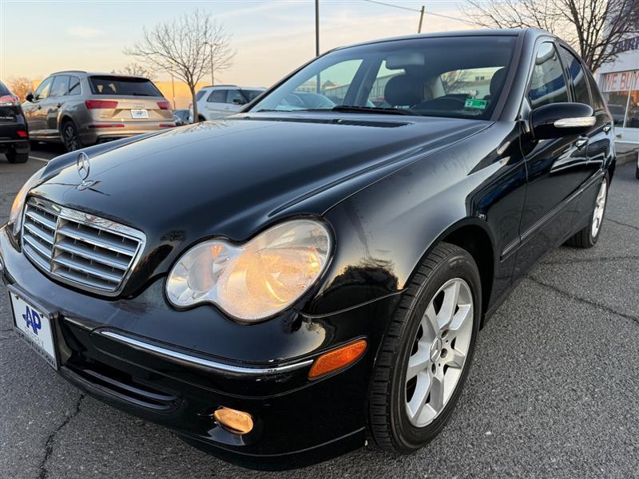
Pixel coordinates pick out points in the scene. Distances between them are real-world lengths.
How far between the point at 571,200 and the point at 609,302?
0.67 m

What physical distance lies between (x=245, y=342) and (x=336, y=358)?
25 cm

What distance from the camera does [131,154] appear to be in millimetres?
2070

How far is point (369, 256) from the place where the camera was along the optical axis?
1386 millimetres

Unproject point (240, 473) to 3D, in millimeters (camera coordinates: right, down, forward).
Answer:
(-263, 785, 1652)

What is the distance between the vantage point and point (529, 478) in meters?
1.63

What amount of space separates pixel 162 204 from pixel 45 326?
1.79ft

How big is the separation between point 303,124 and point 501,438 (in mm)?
1576

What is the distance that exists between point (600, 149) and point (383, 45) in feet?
5.71

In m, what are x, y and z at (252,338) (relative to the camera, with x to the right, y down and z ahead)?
(-0.17, 0.25, 1.24)

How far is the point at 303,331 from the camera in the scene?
1.26 meters

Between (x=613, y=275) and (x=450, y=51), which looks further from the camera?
(x=613, y=275)

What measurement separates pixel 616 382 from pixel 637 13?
9911 millimetres

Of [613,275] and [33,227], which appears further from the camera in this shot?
[613,275]

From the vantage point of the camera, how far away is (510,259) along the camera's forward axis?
2217 millimetres

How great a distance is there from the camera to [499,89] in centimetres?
236

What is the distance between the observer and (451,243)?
1802 mm

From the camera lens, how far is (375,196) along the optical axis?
4.82 feet

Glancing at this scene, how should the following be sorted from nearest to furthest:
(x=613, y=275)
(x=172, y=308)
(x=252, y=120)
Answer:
1. (x=172, y=308)
2. (x=252, y=120)
3. (x=613, y=275)

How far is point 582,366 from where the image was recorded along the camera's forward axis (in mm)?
2305

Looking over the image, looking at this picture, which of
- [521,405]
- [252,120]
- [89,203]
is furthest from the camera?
[252,120]

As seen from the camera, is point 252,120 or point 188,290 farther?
point 252,120

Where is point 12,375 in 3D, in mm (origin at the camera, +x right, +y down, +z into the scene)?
(-1349, 598, 2168)
